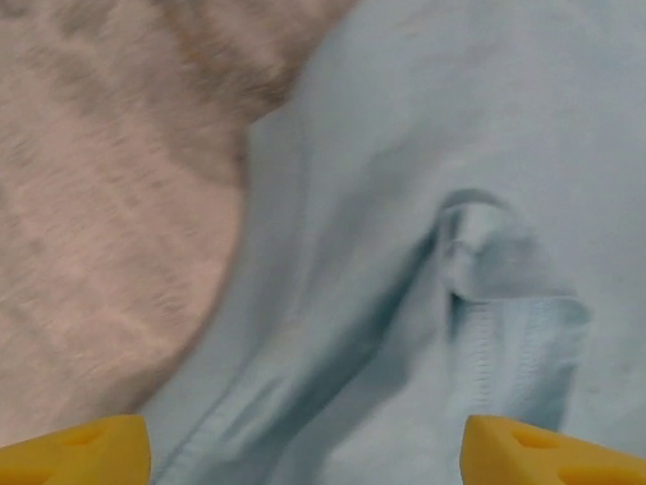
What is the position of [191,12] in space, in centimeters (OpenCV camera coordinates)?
(-4.6, -8.0, 17.4)

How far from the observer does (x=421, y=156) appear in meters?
0.200

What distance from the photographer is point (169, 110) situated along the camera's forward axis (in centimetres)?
16.9

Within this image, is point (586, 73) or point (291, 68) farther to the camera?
point (586, 73)

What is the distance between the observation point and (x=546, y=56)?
8.80 inches

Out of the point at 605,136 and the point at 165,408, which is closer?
the point at 165,408

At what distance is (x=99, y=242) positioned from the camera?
159 millimetres

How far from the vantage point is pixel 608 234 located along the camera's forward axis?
0.747 feet

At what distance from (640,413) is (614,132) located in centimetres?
12.7

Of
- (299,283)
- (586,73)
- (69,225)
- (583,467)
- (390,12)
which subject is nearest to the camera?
(583,467)

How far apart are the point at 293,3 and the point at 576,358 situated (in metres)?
0.179

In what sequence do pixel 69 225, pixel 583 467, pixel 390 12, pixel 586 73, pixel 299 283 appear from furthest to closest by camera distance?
pixel 586 73, pixel 390 12, pixel 299 283, pixel 69 225, pixel 583 467

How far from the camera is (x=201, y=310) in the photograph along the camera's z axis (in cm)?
16.8

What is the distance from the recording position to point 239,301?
17.2 cm

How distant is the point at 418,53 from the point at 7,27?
0.147m

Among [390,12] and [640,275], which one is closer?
[390,12]

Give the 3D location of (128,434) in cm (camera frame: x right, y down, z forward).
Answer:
(-3.3, 3.3, 8.2)

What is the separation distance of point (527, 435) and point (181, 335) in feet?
0.381

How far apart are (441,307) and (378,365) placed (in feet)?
0.098

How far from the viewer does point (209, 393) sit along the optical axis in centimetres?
16.6

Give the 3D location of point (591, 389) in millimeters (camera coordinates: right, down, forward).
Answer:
(115, 63, 219)

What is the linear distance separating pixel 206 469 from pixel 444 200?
0.434 ft

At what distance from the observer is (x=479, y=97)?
211 mm
